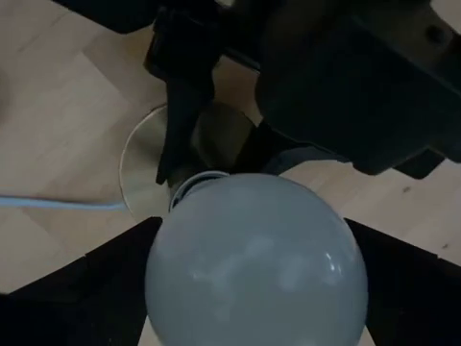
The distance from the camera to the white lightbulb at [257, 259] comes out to 2.9 inches.
